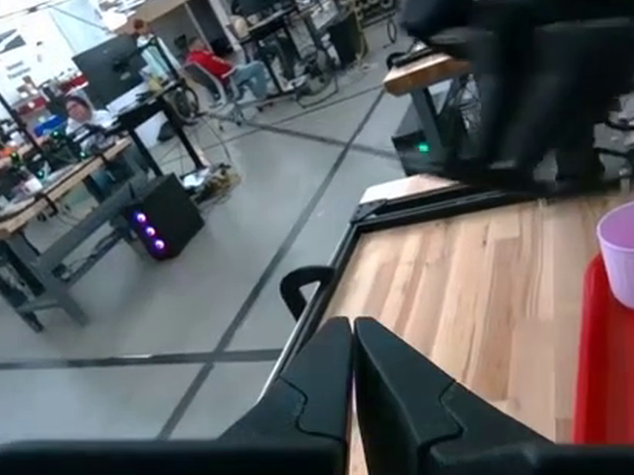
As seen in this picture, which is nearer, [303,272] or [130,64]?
[303,272]

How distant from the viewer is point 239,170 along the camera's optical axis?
499.3 centimetres

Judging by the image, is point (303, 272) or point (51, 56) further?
point (51, 56)

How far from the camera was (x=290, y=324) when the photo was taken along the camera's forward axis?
7.756 ft

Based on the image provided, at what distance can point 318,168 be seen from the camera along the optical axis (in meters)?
4.070

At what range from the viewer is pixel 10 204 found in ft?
11.142

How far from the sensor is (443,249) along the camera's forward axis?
77.3cm

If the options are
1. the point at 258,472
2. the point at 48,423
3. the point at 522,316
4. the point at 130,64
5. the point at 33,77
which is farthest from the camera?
the point at 33,77

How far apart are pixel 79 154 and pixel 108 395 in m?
2.127

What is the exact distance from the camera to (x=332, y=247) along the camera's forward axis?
2840 millimetres

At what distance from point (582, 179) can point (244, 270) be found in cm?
251.0

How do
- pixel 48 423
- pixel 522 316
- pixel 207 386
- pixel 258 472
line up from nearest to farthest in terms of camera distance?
pixel 258 472
pixel 522 316
pixel 207 386
pixel 48 423

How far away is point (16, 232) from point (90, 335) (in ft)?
2.648

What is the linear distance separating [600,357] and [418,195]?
0.492 m

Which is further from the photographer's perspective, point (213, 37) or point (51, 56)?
point (213, 37)

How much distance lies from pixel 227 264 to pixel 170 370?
3.064 feet

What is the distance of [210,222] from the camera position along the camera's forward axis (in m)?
4.131

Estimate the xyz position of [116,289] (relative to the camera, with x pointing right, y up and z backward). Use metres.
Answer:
(-1.519, -0.392, -3.740)

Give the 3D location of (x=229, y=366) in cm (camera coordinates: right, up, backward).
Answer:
(-40.8, -59.8, -228.7)

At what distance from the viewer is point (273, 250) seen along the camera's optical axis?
3138mm

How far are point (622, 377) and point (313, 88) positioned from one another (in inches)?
248.06

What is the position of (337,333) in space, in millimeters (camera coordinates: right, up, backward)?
(4, -18, -95)

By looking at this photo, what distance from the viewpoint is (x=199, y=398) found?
2174 mm
